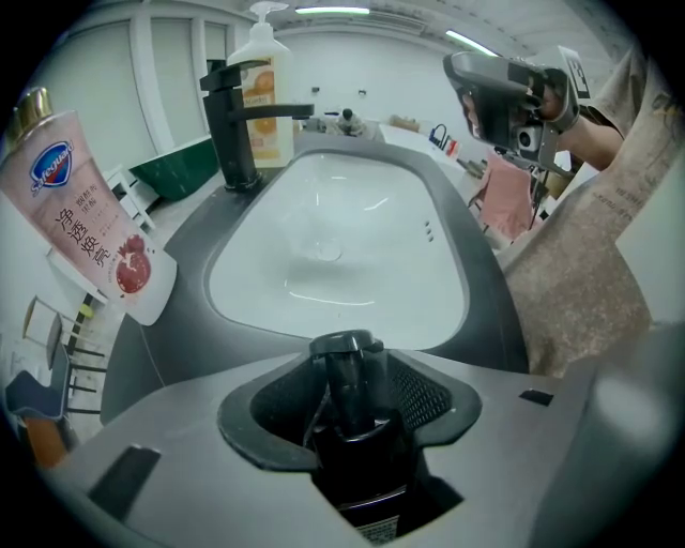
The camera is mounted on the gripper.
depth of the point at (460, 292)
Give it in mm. approx. 176 millimetres
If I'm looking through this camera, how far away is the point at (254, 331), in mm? approx. 125 millimetres
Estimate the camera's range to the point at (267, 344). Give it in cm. approx. 13 centimetres
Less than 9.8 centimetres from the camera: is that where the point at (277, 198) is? no
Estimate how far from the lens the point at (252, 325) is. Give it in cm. approx. 13 centimetres
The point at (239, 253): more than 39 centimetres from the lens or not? no
